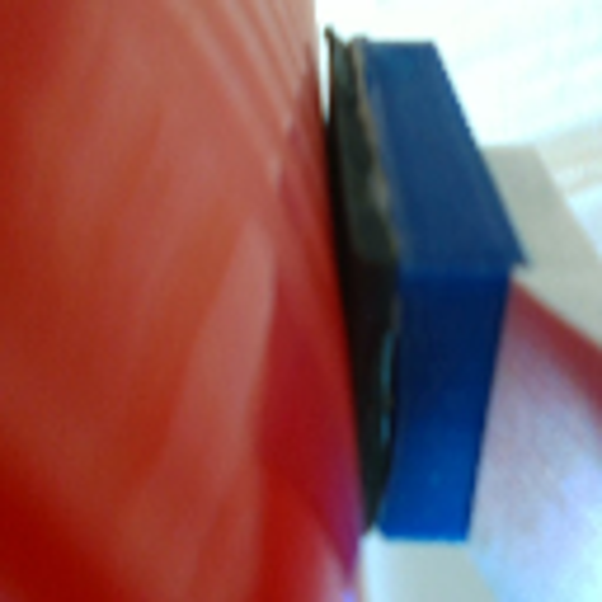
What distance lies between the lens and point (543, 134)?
0.250m

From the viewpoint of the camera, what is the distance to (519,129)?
24.8cm

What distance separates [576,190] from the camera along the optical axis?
0.267 metres

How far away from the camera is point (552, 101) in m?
0.241

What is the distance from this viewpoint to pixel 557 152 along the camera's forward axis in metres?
0.255

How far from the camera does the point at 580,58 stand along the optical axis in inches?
9.07

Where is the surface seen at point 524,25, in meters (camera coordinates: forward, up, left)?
(0.222, 0.078, -0.084)

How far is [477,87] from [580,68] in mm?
40

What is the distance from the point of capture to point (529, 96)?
239 millimetres

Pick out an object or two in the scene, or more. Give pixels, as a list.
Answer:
- red cup (166,308)

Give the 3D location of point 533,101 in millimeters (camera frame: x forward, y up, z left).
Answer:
(240, 61, -95)

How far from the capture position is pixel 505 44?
0.226 metres
